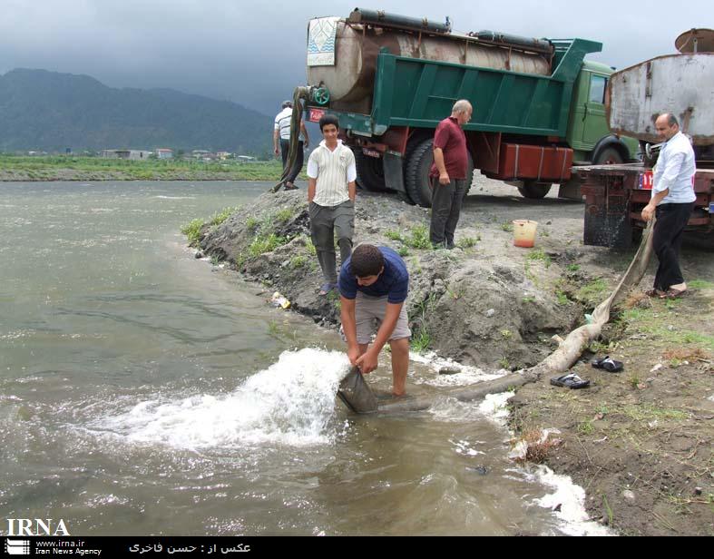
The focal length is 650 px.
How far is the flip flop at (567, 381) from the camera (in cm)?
509.4
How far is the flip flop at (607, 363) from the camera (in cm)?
525.4
